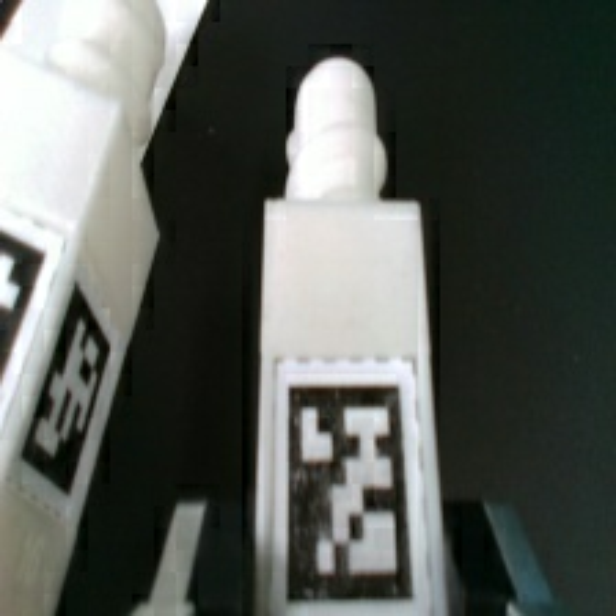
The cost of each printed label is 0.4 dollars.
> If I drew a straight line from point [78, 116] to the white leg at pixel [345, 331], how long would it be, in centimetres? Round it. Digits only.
6
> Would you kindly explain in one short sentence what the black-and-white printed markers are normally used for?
They are normally used to help a camera identify and locate an object.
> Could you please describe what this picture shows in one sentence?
Two white, block-like parts with rounded, knobbly ends and black-and-white square-patterned markers are seen against a dark surface, with the tips of a gripper at the bottom edge.
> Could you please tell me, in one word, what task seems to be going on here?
Grasping
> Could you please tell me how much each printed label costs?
0.4 dollars
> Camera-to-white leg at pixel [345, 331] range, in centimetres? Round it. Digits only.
7
